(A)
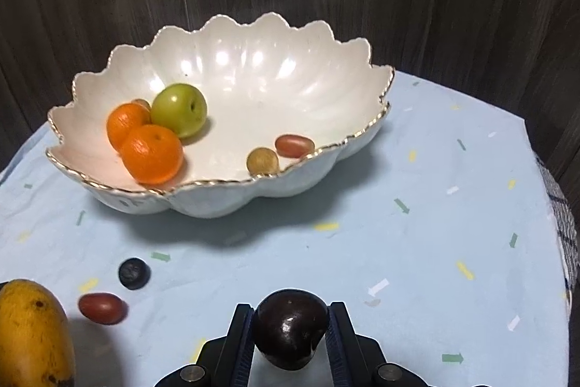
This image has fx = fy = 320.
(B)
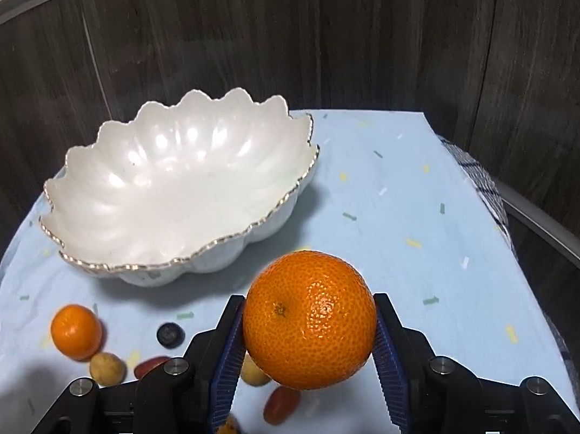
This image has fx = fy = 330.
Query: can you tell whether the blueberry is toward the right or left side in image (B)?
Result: Left.
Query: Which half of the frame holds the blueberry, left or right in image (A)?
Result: Left.
